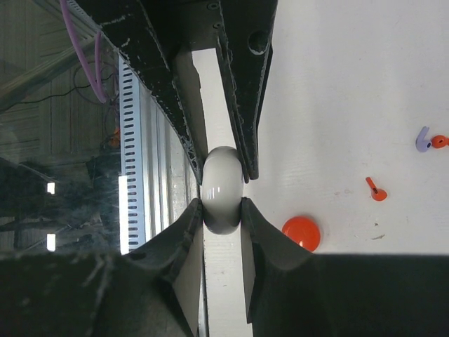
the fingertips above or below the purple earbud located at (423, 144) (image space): Below.
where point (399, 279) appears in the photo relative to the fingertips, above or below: Below.
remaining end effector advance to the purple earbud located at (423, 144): 15 centimetres.
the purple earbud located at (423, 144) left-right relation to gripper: Right.
